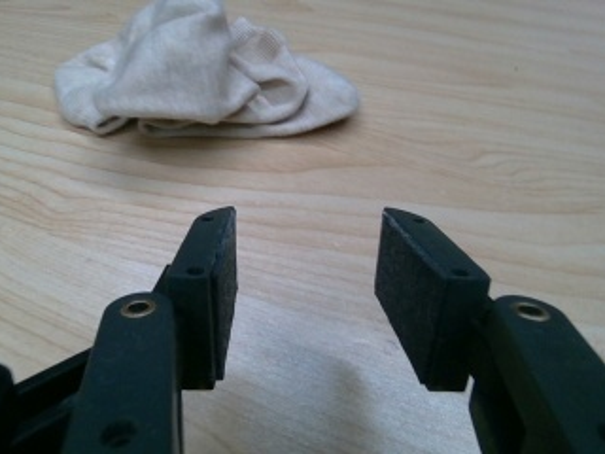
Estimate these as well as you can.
Operator: Which sits closer to the camera, pixel (144, 192) or pixel (466, 354), in this frame?
Robot: Pixel (466, 354)
Operator: Is pixel (288, 87) more distant from the camera than 10 centimetres? (yes/no)
Robot: Yes
Operator: Say which is more distant from the camera: pixel (169, 190) or pixel (392, 91).
Robot: Pixel (392, 91)
Operator: Please tell me the depth of pixel (481, 140) as seen from the camera. Use centimeters.
Robot: 20.3 centimetres
Operator: Tell me how far into the scene pixel (500, 114) sits, measured from the camera. Use centimeters.
Robot: 22.1 centimetres
